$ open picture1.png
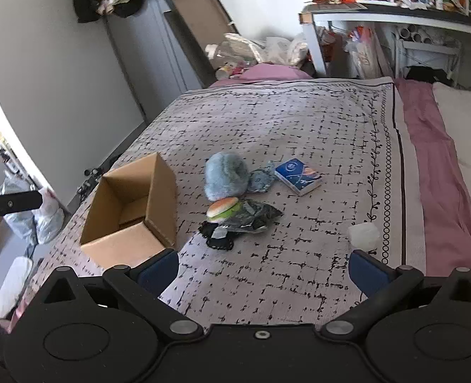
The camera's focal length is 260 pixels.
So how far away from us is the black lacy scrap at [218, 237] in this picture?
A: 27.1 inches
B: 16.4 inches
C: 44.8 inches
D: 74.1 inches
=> B: 16.4 inches
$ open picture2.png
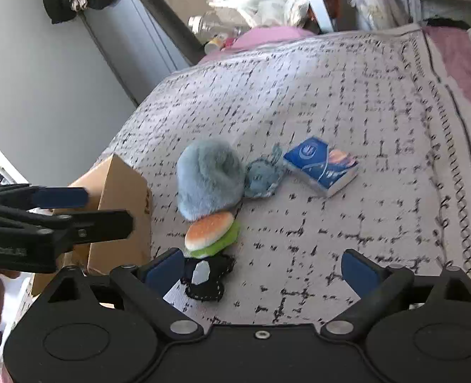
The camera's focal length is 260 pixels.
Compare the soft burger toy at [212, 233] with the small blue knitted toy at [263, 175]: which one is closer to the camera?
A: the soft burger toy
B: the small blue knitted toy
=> A: the soft burger toy
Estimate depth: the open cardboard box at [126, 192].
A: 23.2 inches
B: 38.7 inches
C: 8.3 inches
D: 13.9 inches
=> D: 13.9 inches
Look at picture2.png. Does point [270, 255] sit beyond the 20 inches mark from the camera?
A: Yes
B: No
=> B: No
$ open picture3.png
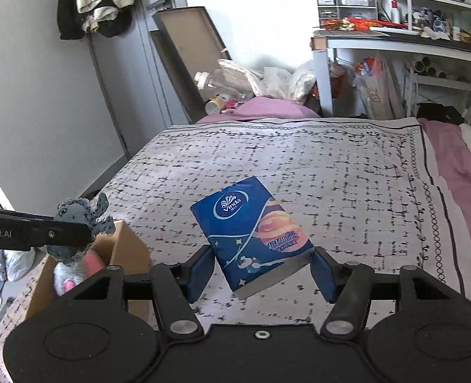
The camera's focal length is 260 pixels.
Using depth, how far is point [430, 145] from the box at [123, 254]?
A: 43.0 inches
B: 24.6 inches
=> B: 24.6 inches
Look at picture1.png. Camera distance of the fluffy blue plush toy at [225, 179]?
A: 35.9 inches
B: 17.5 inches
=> B: 17.5 inches
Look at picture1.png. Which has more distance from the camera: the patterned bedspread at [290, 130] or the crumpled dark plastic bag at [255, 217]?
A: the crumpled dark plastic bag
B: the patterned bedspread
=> B: the patterned bedspread
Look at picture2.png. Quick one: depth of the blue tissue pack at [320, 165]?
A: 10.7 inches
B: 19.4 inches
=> A: 10.7 inches
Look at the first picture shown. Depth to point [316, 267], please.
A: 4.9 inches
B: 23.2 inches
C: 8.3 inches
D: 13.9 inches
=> D: 13.9 inches
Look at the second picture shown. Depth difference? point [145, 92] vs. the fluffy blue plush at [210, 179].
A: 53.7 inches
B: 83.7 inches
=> A: 53.7 inches
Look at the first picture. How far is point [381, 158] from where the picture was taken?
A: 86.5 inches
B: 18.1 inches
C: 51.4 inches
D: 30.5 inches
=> B: 18.1 inches
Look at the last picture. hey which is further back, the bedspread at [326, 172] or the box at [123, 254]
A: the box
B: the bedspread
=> B: the bedspread
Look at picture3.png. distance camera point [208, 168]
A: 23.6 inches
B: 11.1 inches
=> A: 23.6 inches
